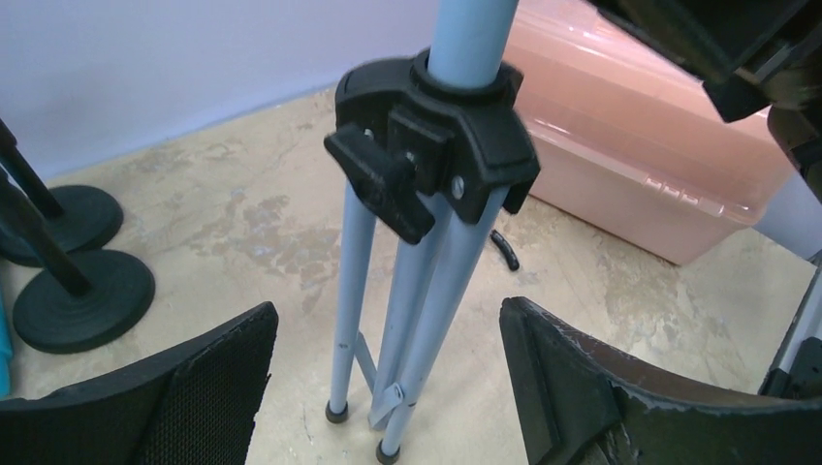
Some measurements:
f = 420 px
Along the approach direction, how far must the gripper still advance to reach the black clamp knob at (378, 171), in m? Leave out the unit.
0.017

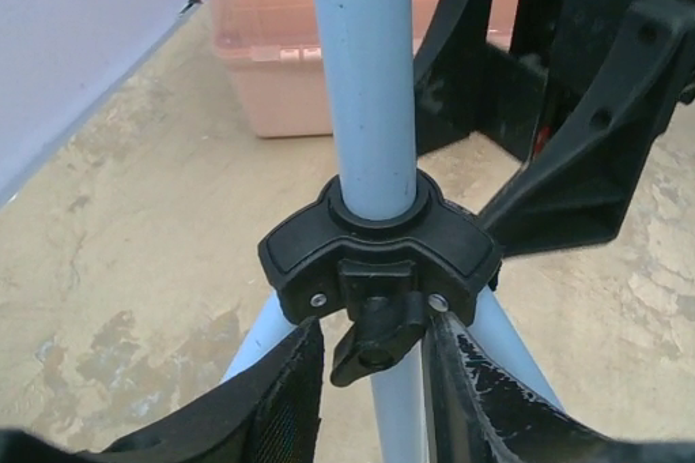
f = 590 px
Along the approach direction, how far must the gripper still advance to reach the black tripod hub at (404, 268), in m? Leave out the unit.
0.006

